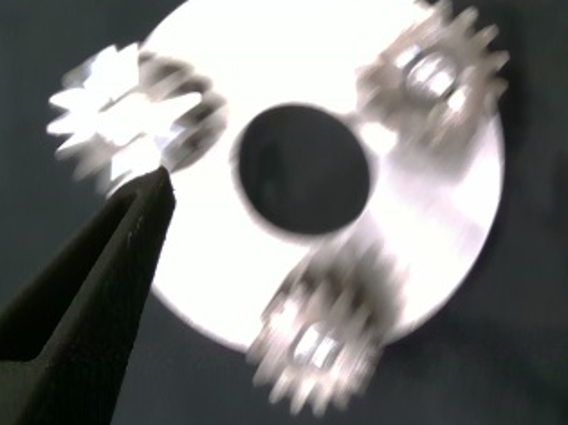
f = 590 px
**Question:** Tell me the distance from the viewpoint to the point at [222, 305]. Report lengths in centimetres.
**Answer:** The depth of the point at [222, 305] is 21.7 cm.

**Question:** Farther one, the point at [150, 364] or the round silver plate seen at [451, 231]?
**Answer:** Comparing the point at [150, 364] with the round silver plate seen at [451, 231], the object at greater depth is the point at [150, 364].

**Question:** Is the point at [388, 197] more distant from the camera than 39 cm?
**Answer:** no

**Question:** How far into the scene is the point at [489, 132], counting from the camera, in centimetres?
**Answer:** From where the picture was taken, the point at [489, 132] is about 18.6 cm away.

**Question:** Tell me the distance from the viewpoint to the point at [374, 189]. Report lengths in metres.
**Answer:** The estimated depth of the point at [374, 189] from the camera is 0.201 m.

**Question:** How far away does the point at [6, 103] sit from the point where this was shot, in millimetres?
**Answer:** Measured from the camera, the point at [6, 103] is 224 mm away.

